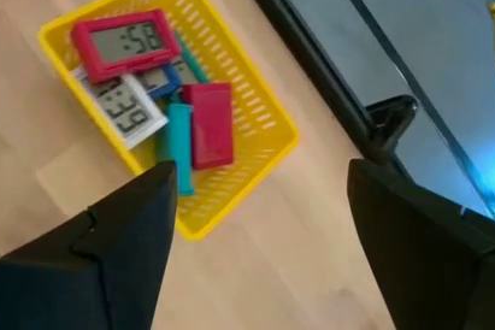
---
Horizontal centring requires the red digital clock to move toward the right.
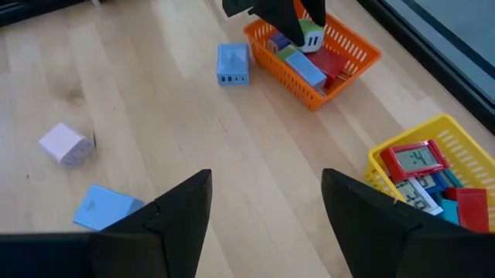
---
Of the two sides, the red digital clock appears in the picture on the right.
